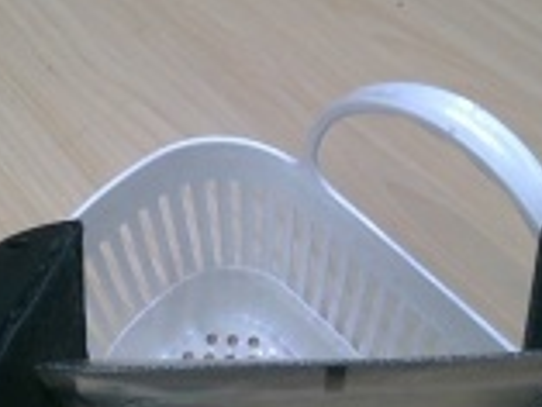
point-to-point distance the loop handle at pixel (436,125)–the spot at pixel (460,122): 5 mm
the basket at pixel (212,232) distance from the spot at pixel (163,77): 147 mm
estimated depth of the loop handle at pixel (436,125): 164 mm
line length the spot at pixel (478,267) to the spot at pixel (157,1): 227 mm
